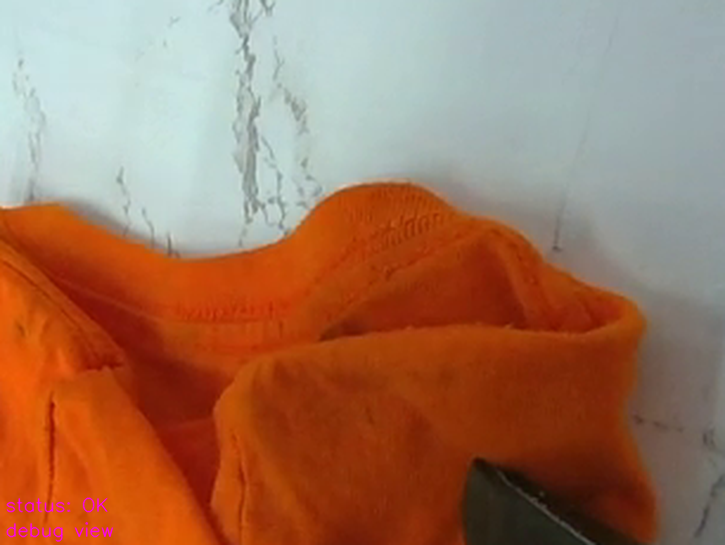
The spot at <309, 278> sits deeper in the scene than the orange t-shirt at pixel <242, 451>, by 24 mm.
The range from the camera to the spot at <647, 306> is 144 mm.
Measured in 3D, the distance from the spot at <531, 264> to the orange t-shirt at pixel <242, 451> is 56 mm.
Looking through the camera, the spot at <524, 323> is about 151 mm away.
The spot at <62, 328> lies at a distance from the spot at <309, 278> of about 68 mm.
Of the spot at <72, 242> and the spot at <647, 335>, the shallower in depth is the spot at <647, 335>.
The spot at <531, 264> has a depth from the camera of 150 mm.
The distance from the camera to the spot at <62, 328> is 211 mm.
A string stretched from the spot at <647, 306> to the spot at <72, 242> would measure 145 mm.
